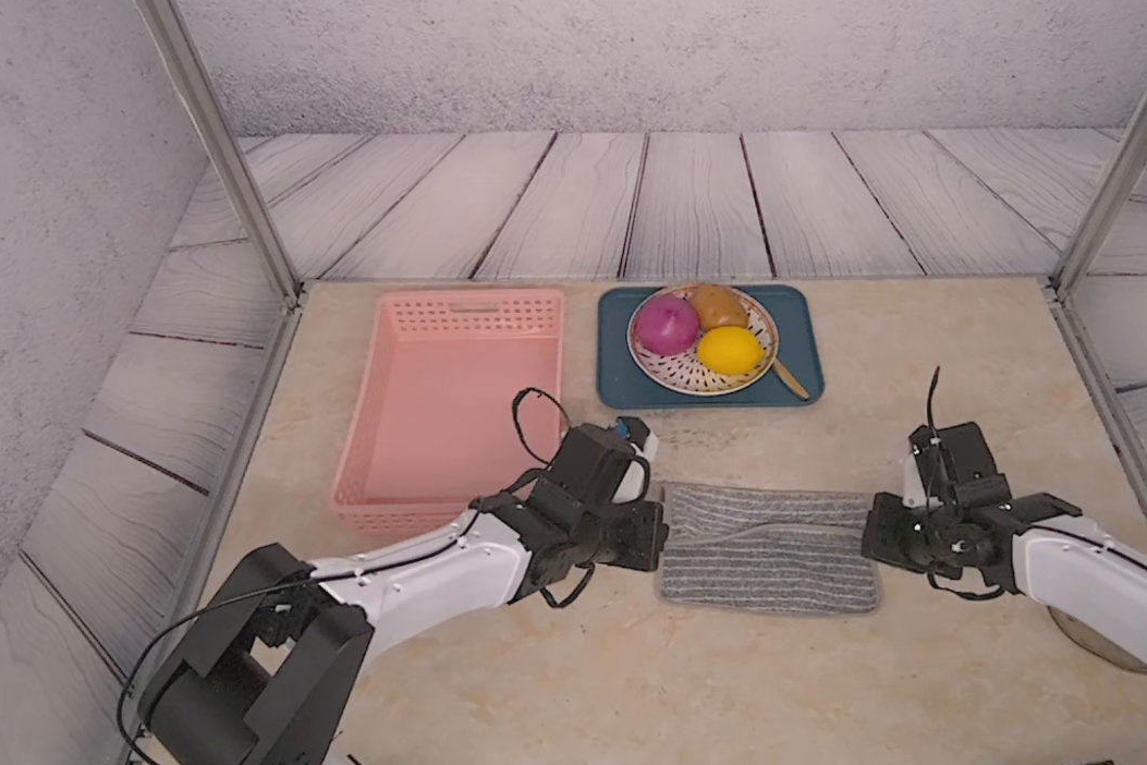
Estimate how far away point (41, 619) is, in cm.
75.8
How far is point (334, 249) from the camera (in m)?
1.23
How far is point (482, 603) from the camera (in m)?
0.61
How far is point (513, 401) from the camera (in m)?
0.74
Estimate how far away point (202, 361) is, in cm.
105.3
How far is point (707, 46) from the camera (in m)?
0.99
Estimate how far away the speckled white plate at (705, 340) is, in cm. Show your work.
Actual size ≈ 16.0 cm
Edge pixels: (705, 283), (705, 396)
Size in the image = 396 − 283 = 113 px
Focal length ≈ 820 px
Depth = focal length × actual size ÷ size in the image = 820 × 16.0 ÷ 113 = 116.1 cm
